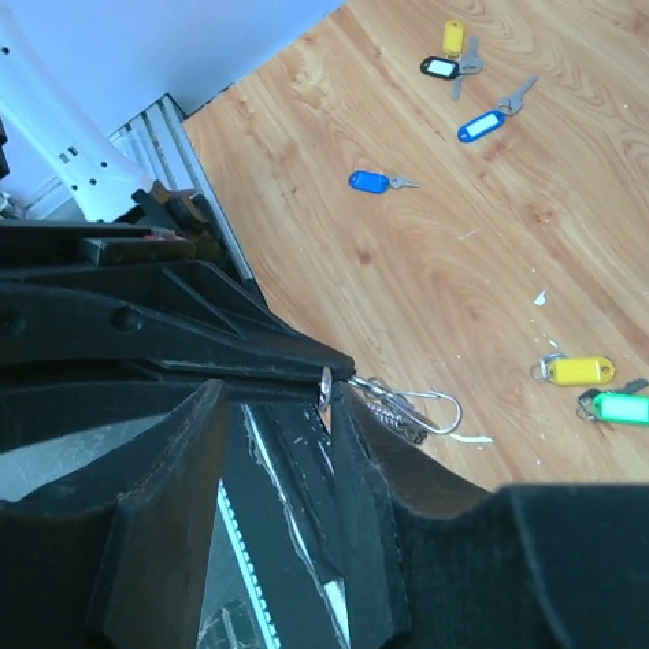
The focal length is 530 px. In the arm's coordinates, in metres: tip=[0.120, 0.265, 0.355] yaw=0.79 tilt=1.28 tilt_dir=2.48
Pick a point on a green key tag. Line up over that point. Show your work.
Green key tag: pixel (612, 407)
Going straight down, the gripper lands at: (446, 495)
Gap right in the image ~ 0.135 m
Gap up in the image ~ 0.060 m
Image right, in the arm's axes = (cos(yaw), sin(yaw)) = (cos(0.79), sin(0.79)) = (0.704, 0.710)
Image up, in the arm's axes = (-sin(yaw), cos(yaw)) = (-0.710, 0.704)
Move = gap right * image right + gap up * image up = 0.135 * (0.704, 0.710) + 0.060 * (-0.710, 0.704) = (0.052, 0.138) m
Goal = tip + move = (0.120, 0.265) + (0.052, 0.138) = (0.172, 0.403) m
Length of the move = sqrt(0.052**2 + 0.138**2) = 0.147 m
Lined up before the move (within 0.02 m)? 0.147 >= 0.02, so no
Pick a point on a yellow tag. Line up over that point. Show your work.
Yellow tag: pixel (594, 370)
Going straight down, the gripper lands at: (446, 495)
Gap right in the image ~ 0.128 m
Gap up in the image ~ 0.091 m
Image right, in the arm's axes = (cos(yaw), sin(yaw)) = (cos(0.79), sin(0.79)) = (0.704, 0.710)
Image up, in the arm's axes = (-sin(yaw), cos(yaw)) = (-0.710, 0.704)
Move = gap right * image right + gap up * image up = 0.128 * (0.704, 0.710) + 0.091 * (-0.710, 0.704) = (0.026, 0.155) m
Goal = tip + move = (0.120, 0.265) + (0.026, 0.155) = (0.146, 0.420) m
Length of the move = sqrt(0.026**2 + 0.155**2) = 0.157 m
Lined up before the move (within 0.02 m)? 0.157 >= 0.02, so no
